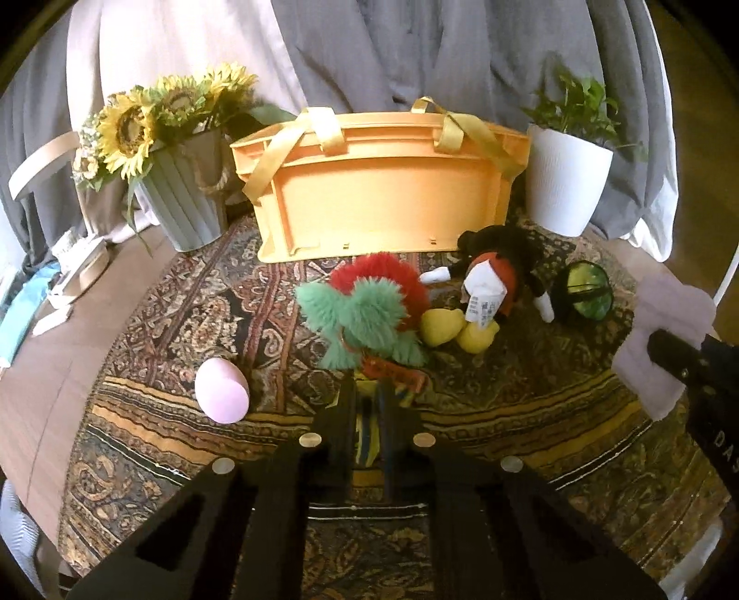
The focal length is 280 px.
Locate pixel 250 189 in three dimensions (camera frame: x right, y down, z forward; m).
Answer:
(-0.113, -0.121, 0.241)

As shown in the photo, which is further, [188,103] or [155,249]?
[155,249]

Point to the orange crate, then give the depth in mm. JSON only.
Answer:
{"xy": [383, 194], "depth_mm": 262}

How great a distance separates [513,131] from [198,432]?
1.323ft

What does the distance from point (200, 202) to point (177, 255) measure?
96 millimetres

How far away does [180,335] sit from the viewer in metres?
0.24

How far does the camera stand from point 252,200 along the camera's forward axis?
267mm

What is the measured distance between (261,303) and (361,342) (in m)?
0.13

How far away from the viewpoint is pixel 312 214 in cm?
27.6

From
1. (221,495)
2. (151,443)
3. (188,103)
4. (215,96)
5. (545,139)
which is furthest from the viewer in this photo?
(545,139)

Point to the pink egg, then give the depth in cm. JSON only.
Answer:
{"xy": [221, 390], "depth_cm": 16.0}

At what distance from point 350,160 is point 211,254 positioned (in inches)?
9.40

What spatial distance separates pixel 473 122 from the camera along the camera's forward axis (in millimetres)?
190

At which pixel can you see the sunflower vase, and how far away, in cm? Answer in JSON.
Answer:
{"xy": [184, 203], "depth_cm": 30.8}

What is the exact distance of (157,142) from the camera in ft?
0.69

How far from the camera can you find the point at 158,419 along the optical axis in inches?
6.69

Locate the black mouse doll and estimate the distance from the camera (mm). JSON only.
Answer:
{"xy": [496, 273], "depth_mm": 175}

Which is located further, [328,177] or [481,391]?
[328,177]

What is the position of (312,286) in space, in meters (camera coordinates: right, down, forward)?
(-0.036, -0.018, 0.191)

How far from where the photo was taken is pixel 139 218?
18.83 inches

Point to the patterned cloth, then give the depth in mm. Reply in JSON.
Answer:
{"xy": [175, 333], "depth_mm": 239}

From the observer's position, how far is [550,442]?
146mm
